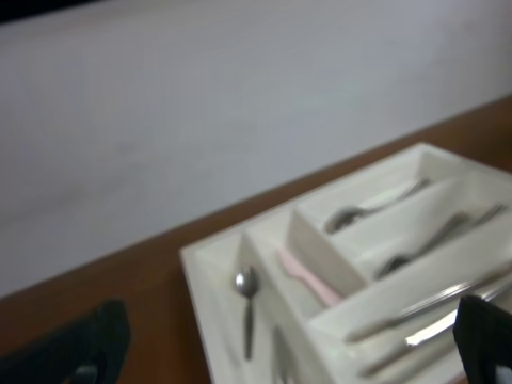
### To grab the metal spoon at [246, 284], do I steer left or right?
left

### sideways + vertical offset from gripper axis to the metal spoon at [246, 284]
left: 60 mm, then down: 228 mm

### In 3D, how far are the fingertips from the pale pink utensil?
around 364 mm

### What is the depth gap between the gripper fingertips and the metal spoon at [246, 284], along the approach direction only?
around 276 mm

